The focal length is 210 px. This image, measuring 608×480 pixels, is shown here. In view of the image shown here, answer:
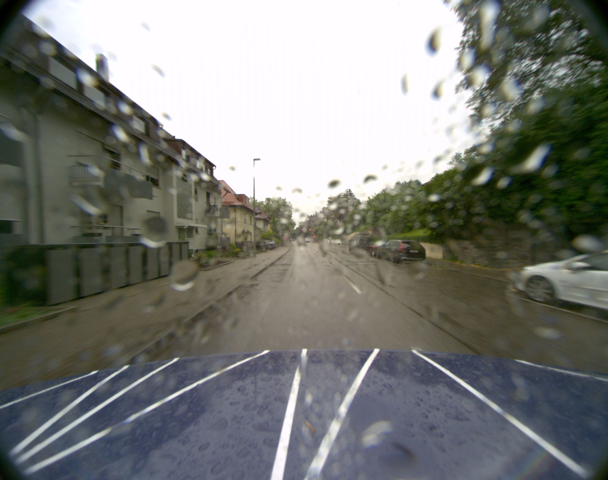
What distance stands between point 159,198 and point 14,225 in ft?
26.5

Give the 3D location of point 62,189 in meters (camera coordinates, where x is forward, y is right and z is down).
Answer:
(8.29, -9.43, -2.07)

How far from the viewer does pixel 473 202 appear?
10937 mm

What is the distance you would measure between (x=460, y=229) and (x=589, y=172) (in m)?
8.00

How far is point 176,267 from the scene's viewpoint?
9.12 meters

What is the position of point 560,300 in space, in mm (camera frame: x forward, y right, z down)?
(4540, 5430, 1228)

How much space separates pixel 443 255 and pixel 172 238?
18.2 meters

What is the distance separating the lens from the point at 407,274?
12.6 metres

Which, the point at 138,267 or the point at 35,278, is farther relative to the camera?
the point at 138,267

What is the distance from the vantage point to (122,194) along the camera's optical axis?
9432 millimetres

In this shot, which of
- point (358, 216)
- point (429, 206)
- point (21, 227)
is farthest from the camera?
point (358, 216)

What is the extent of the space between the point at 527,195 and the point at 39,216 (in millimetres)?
19489

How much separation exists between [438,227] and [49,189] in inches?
724

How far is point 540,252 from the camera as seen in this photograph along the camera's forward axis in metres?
10.2

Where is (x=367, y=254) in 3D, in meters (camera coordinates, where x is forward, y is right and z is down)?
(20.35, 5.91, 1.16)

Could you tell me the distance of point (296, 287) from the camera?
7.53 m

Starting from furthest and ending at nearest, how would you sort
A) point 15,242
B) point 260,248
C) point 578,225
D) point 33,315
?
point 260,248 > point 578,225 > point 15,242 > point 33,315

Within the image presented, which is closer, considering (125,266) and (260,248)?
(125,266)

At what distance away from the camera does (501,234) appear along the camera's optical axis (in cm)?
1169

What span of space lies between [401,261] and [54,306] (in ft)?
45.7

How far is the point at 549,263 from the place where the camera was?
10.2 metres

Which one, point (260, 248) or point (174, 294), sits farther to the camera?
point (260, 248)

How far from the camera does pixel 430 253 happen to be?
1609cm
